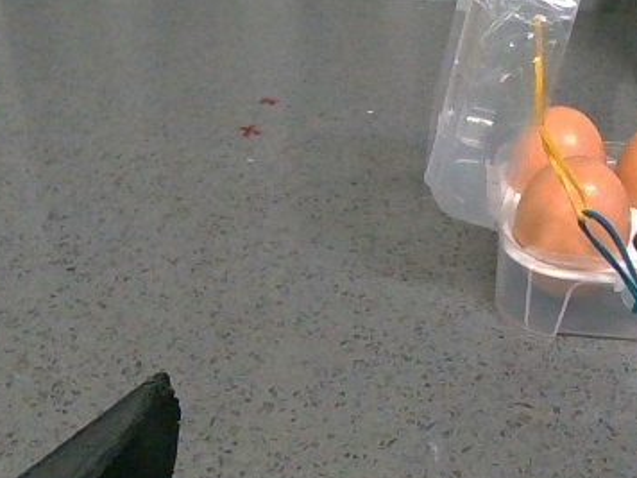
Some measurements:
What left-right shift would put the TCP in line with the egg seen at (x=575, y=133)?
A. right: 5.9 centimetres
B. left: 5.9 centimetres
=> A
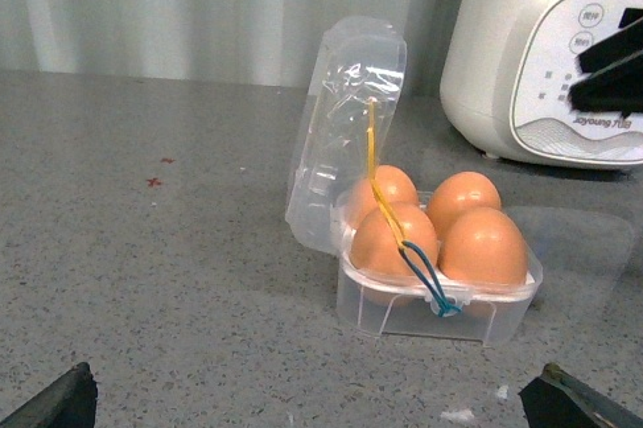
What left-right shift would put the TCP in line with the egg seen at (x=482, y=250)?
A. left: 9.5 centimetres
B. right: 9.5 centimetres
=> B
